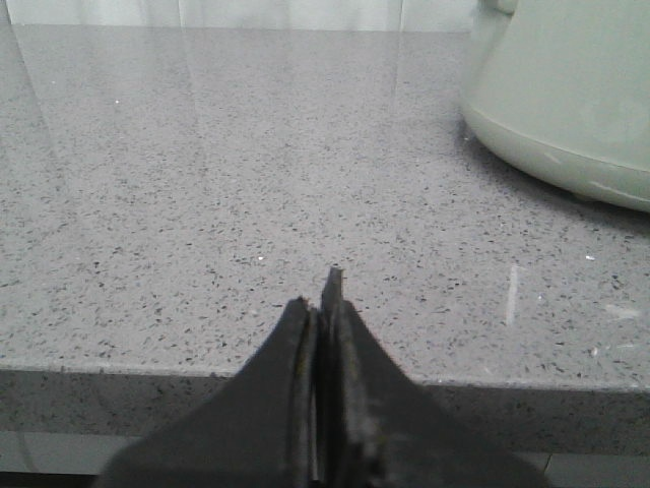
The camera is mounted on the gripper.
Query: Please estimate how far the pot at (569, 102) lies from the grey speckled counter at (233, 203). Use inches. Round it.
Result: About 7in
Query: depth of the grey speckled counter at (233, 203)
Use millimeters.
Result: About 286mm
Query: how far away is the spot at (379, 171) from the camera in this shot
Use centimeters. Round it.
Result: About 32cm
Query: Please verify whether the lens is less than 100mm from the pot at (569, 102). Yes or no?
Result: No
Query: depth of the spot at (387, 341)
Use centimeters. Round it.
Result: About 19cm
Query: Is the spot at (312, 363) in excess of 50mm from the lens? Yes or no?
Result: Yes
